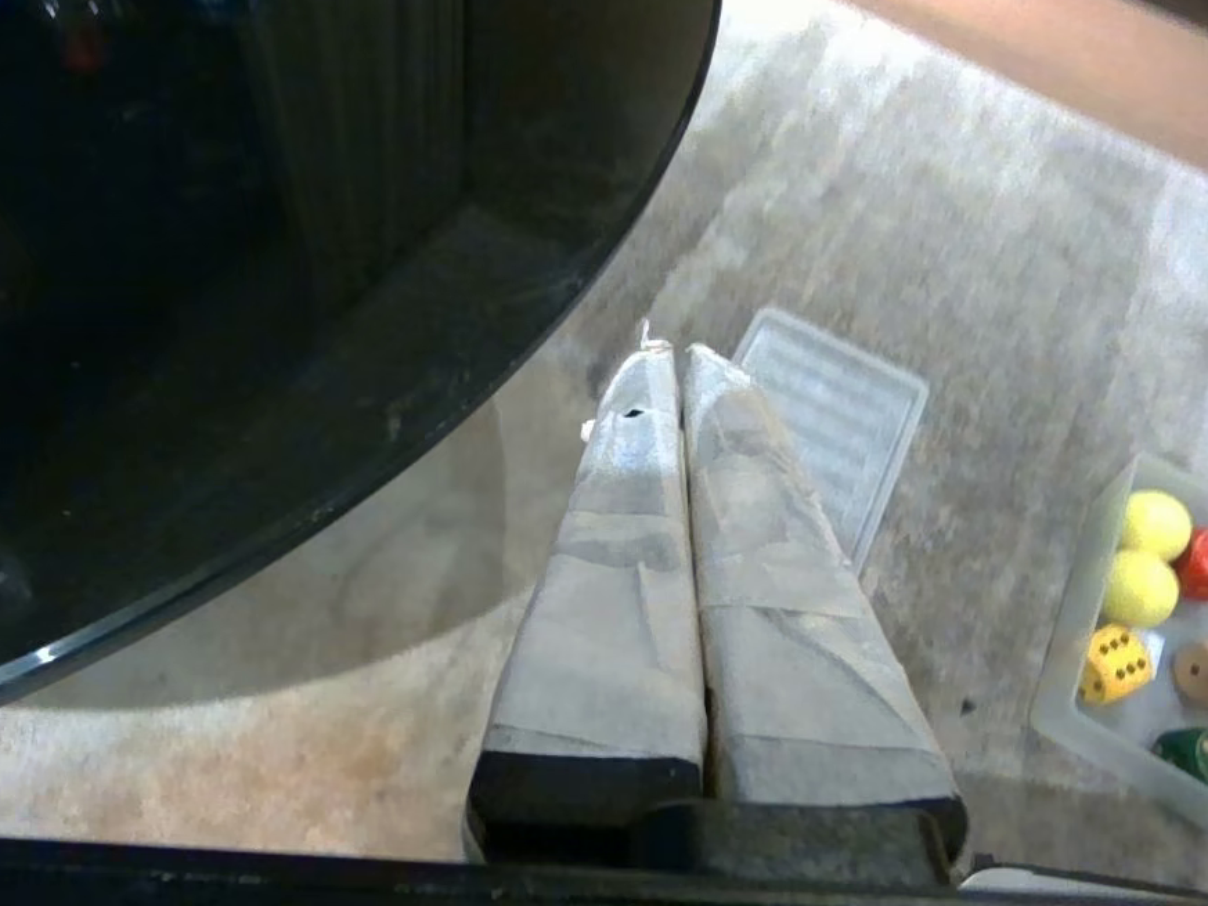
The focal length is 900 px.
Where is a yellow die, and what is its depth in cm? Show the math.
Position in the image: (1117, 672)
Endpoints: (1111, 702), (1128, 628)
Span in pixels = sqrt((1128 - 1111)^2 + (702 - 628)^2) = 76 px
Physical span ≈ 6.2 cm
Distance from the camera = focal length * physical span / span in pixels = 900 * 6.2 / 76 = 73.4 cm
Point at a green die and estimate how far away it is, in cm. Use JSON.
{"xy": [1203, 751], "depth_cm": 68.9}
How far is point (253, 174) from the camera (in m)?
0.36
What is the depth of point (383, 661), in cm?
69.8
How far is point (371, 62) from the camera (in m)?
0.40
